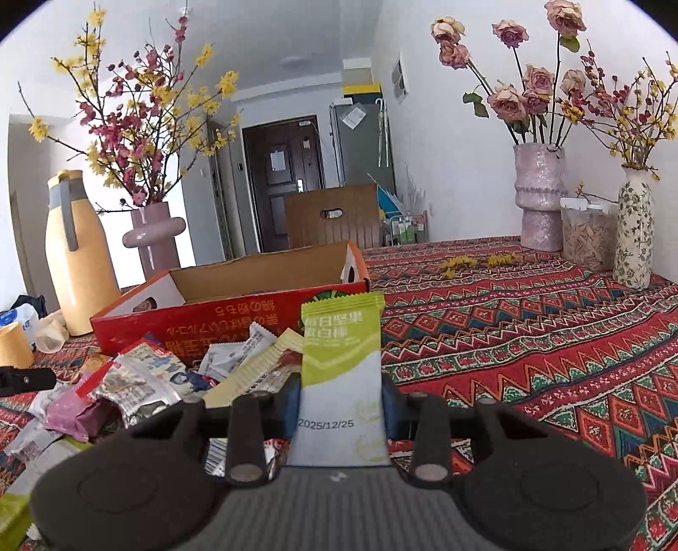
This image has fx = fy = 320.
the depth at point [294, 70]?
3275 millimeters
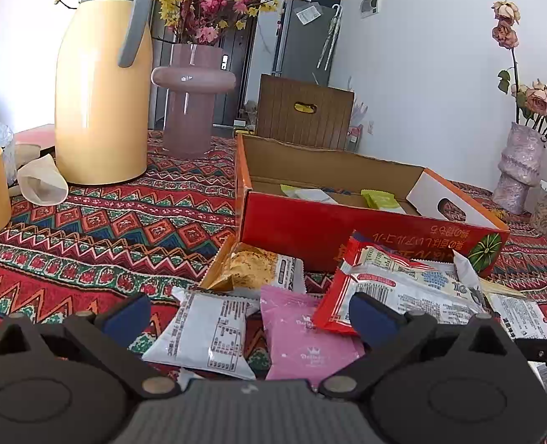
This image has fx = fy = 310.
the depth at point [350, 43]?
2364 millimeters
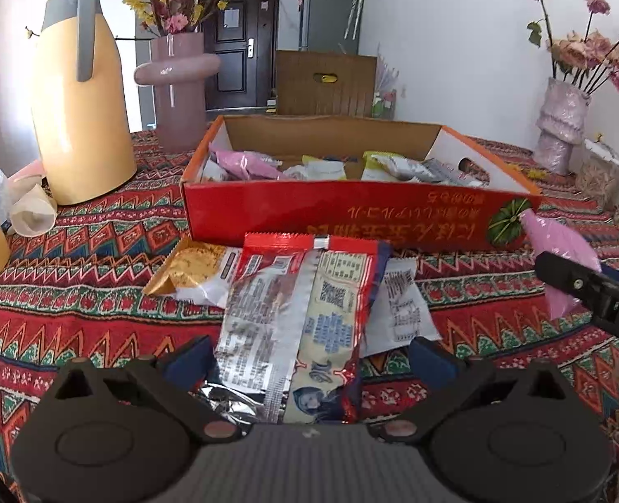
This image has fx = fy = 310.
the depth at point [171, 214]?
294 millimeters
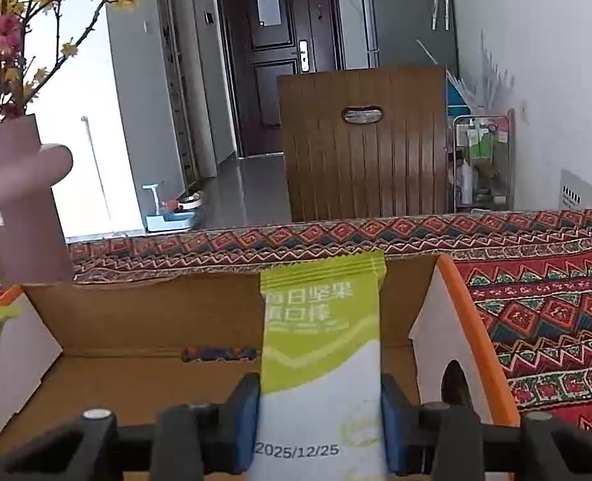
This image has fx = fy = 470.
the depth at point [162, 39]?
3169 millimeters
